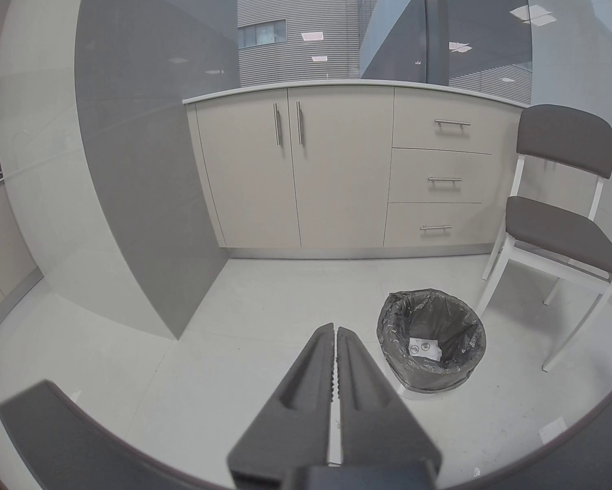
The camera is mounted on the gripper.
Hey, which is nearer the camera, the surface at (x=243, y=342) or the surface at (x=152, y=176)? the surface at (x=152, y=176)
Give me the range from the camera to the surface at (x=241, y=318). 31.6 in
How far does the camera sit from the surface at (x=390, y=84)? 21.4 in
What is the distance between the camera and the surface at (x=398, y=187)? 29.9 in
What is the true 3D distance from the surface at (x=307, y=37) to the surface at (x=152, y=176)? 43.4 in
How far from the camera would you say the surface at (x=307, y=37) is? 33.7 in
